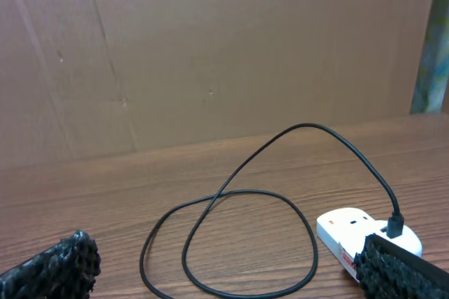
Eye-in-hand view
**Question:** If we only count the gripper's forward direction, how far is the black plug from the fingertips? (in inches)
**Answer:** 4.9 in

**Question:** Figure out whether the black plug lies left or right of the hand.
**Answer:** Right

